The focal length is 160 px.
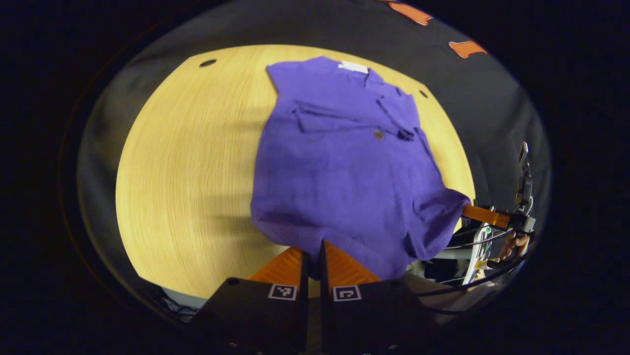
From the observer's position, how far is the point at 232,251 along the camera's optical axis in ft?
0.592

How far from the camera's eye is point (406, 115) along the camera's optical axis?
33.9 centimetres

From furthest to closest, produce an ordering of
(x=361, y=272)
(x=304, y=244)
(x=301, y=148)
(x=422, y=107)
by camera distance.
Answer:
1. (x=422, y=107)
2. (x=301, y=148)
3. (x=304, y=244)
4. (x=361, y=272)

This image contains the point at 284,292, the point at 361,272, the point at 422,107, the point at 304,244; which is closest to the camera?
the point at 284,292

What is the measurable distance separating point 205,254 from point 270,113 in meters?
0.289

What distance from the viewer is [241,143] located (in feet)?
0.746

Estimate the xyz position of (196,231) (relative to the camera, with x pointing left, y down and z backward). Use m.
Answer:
(0.173, 0.084, -0.171)

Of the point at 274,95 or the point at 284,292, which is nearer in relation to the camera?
the point at 284,292

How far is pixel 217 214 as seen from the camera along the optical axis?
0.618ft

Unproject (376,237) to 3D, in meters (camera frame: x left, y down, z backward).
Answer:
(-0.102, 0.106, -0.230)

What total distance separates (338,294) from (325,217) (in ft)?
0.516

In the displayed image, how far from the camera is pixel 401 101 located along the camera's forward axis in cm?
36.2

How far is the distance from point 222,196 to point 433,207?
1.285ft

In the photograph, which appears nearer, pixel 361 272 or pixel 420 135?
pixel 361 272

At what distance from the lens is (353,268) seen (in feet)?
0.298

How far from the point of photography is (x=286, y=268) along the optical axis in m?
0.092

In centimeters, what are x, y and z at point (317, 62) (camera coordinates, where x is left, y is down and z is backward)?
(-0.8, -37.1, -31.9)

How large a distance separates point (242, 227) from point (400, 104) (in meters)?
0.499

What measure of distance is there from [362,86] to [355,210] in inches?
14.69

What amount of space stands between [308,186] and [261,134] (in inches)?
4.96

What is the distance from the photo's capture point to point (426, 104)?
0.445 metres

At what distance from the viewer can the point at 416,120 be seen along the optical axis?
34.2 cm
